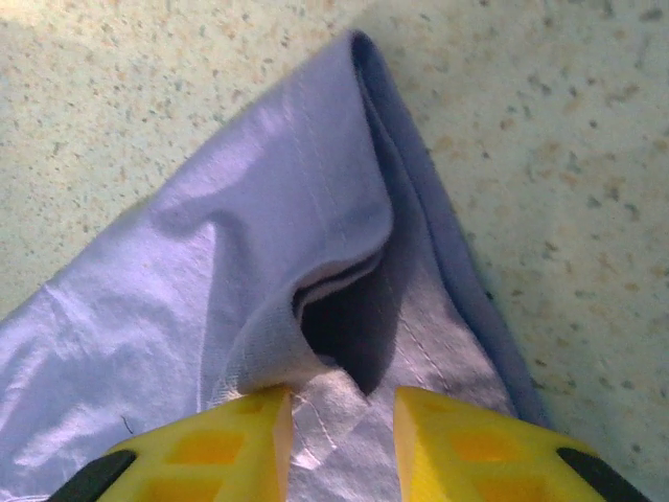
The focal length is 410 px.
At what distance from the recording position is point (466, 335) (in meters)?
0.094

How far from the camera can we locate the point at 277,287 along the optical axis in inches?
4.79

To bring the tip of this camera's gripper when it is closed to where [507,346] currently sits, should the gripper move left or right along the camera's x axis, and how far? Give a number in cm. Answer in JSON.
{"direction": "right", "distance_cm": 3.7}

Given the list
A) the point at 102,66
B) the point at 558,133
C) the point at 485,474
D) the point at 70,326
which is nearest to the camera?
the point at 485,474

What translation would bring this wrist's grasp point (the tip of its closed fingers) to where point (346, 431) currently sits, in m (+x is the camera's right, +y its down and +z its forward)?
(0.002, 0.015, 0.022)

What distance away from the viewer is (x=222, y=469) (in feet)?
0.195

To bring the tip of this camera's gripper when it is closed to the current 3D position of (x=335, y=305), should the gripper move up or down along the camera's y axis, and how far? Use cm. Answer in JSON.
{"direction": "up", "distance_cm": 2.1}

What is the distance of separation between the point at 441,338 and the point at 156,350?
12.0 centimetres

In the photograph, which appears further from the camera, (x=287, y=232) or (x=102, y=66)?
(x=102, y=66)

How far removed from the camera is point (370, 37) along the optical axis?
0.101 metres

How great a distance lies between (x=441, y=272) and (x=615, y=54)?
0.053 metres

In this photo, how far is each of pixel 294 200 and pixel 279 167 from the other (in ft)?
0.033

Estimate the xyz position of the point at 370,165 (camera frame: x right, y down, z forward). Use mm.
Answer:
(8, -21, 97)

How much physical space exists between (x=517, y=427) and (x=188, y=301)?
0.380 feet

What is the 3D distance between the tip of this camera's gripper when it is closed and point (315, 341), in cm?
2.2

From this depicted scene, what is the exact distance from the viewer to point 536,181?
84 millimetres

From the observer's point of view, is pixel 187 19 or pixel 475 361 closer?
pixel 475 361

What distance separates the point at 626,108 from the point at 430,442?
2.74 inches

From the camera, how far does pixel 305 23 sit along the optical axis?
0.110m

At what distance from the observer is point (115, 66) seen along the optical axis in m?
0.162

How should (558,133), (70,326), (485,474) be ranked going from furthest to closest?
(70,326), (558,133), (485,474)

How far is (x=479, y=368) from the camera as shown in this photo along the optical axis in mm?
93

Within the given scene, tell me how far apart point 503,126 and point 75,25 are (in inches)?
7.35

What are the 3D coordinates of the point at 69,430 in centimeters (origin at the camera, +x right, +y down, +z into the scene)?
(-13.8, 9.1, 20.9)

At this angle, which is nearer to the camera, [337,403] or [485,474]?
[485,474]

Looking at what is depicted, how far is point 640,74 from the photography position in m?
0.073

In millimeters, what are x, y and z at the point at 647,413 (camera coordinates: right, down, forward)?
(60, 31, 79)
